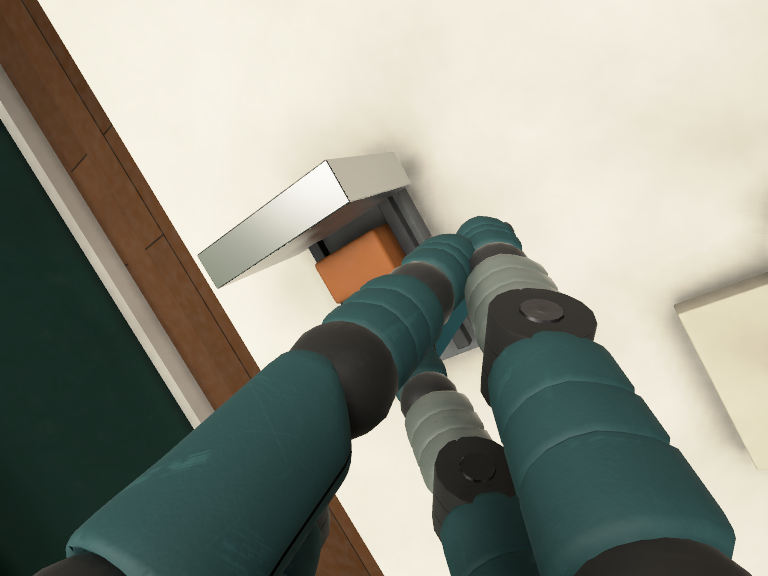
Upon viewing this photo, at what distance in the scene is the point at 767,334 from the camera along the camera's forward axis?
1.367ft

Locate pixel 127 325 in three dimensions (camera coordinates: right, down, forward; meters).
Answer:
(-1.093, 0.160, 1.959)

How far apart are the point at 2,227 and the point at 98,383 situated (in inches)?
26.93

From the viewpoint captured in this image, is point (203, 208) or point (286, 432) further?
point (203, 208)

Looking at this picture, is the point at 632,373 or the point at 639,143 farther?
the point at 632,373

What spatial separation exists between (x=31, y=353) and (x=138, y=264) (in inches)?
19.68

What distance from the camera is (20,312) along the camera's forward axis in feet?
5.453

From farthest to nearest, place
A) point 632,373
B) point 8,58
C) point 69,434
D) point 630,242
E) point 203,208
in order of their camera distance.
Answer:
point 8,58, point 69,434, point 203,208, point 632,373, point 630,242

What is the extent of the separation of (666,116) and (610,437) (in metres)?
0.471

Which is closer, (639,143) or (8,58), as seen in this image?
(639,143)

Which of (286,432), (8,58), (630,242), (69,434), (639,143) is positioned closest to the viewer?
(286,432)

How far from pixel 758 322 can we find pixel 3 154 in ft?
7.906

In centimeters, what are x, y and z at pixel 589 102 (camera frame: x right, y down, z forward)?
(19.8, -17.8, 44.2)

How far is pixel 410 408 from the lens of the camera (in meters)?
0.116

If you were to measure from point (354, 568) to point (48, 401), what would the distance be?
138.1cm

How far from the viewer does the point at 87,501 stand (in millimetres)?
1591

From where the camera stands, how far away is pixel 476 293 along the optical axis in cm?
9.4

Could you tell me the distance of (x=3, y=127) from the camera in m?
1.882

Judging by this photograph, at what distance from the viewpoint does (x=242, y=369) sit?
1.886 metres

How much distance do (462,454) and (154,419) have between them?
6.866 ft

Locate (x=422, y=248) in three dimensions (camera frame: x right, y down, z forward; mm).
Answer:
(9, -9, 107)

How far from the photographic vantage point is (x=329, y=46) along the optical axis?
0.525m

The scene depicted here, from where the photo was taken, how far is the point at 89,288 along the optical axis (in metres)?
1.894
